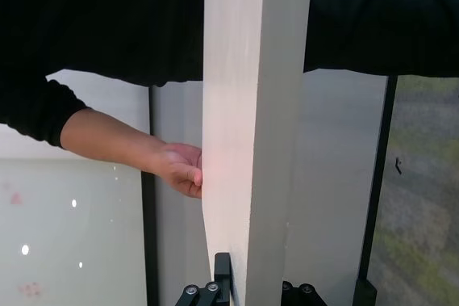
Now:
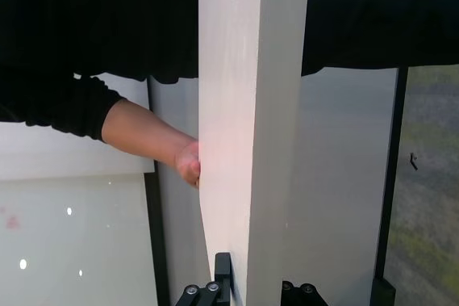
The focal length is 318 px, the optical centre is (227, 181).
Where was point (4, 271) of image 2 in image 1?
[4, 246]
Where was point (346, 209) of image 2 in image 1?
[333, 209]
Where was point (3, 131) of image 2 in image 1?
hidden
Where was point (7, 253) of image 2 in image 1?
[8, 228]
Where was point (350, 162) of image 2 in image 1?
[338, 164]
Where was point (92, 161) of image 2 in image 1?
hidden
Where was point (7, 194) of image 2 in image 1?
[12, 173]
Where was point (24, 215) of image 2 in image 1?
[26, 193]
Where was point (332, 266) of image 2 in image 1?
[317, 264]
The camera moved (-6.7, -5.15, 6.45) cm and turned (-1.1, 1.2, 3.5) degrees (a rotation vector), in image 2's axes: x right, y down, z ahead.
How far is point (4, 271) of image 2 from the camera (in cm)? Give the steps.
Same point in image 1: (4, 246)
Lens distortion: small
Corrected for the turn = (4, 246) rotated by (1.1, -1.2, -3.5) degrees = (-1, 254)
Disparity in y = 254 - 271 = -17 px
Pixels from centre = 254 - 181 = 73 px
Depth = (focal length * move down - pixels from centre * move ahead) / disparity = (318 * (-5.15) - 73 * 6.45) / (-17) = (-1637.7 - 470.85) / (-17) = -2108.55 / (-17) = 124.0 cm
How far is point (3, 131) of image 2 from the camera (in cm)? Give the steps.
Same point in image 1: hidden, so can't triangulate
Depth by eye: about 109.5 cm
